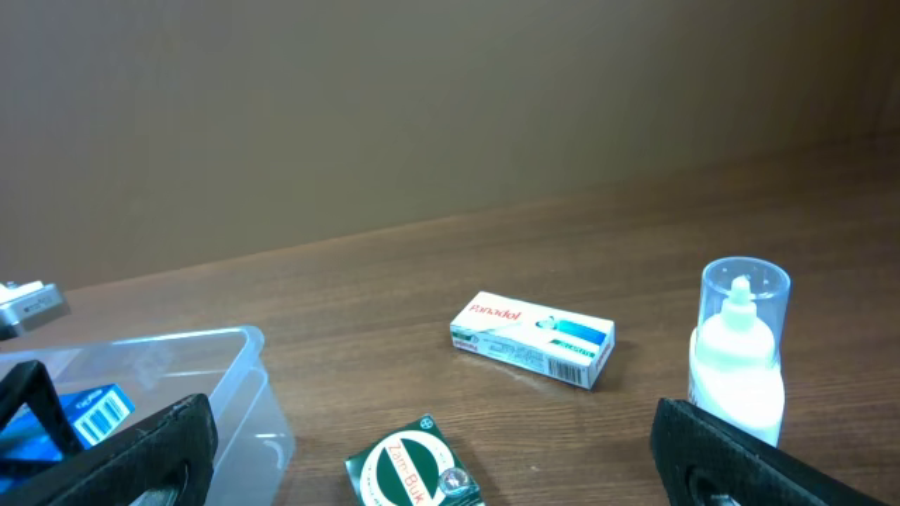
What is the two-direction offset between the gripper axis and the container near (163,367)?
Left: 19.2 cm, down: 12.8 cm
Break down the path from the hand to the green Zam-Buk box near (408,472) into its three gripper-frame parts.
Left: 2.2 cm, down: 15.3 cm, forward: 11.2 cm
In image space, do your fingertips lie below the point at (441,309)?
Yes
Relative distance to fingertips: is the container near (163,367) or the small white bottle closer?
The small white bottle
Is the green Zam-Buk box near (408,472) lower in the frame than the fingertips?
Yes
